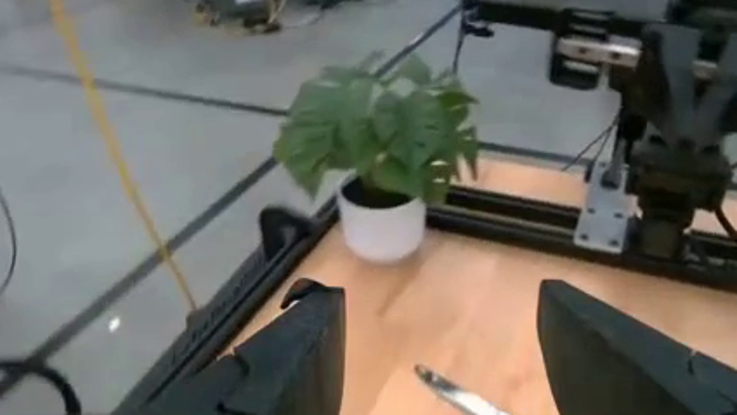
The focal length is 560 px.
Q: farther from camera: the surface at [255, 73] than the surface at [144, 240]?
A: yes
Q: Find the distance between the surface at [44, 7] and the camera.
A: 5.31 meters
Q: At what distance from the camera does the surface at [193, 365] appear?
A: 0.51 meters
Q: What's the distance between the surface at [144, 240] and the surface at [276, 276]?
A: 1.75 meters
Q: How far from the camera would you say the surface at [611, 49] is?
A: 0.35 meters
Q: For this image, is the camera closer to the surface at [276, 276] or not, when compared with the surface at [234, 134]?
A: yes
